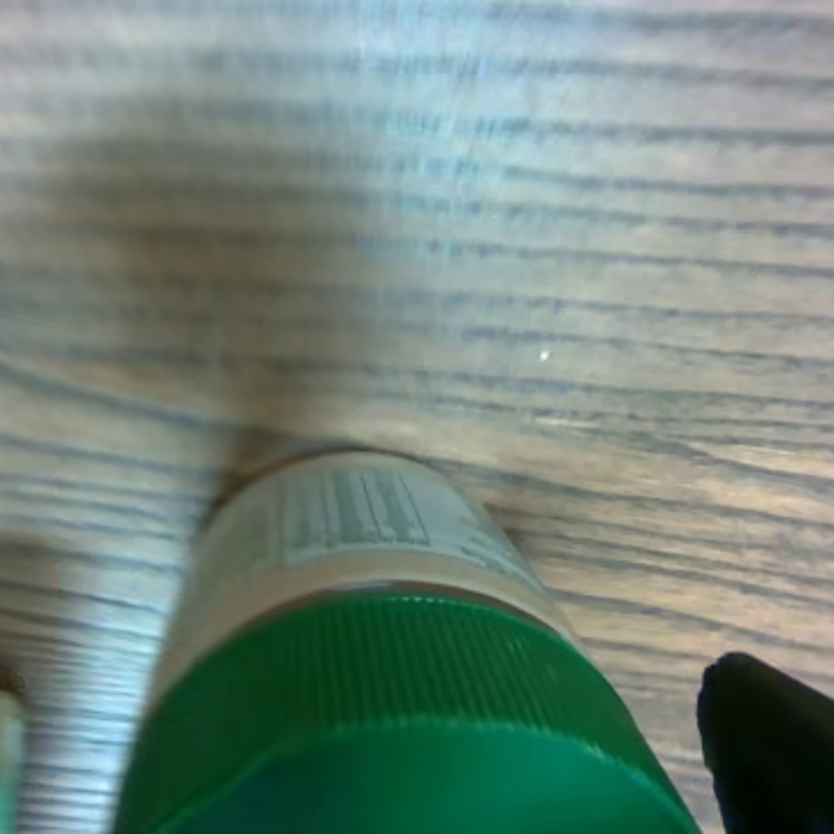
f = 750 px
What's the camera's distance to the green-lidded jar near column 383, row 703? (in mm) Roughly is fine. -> 67 millimetres
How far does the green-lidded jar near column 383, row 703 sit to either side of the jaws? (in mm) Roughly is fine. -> Right: 4 millimetres
